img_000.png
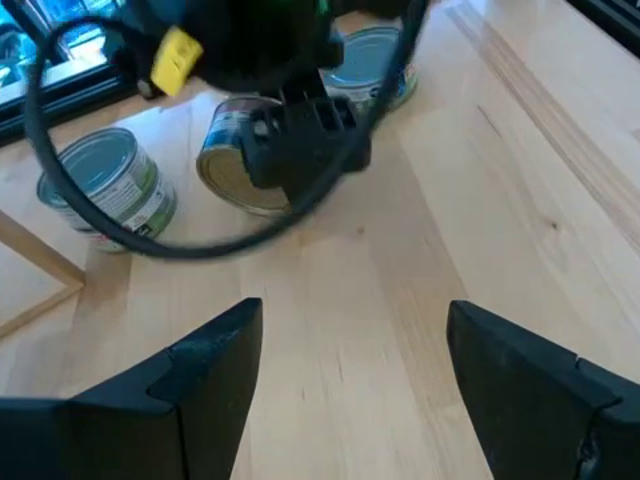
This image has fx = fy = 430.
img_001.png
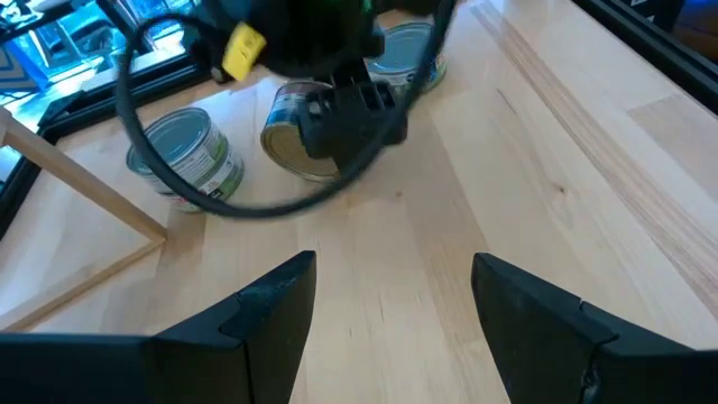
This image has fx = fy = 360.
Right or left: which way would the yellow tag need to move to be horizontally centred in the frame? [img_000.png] right
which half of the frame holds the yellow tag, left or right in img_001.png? left
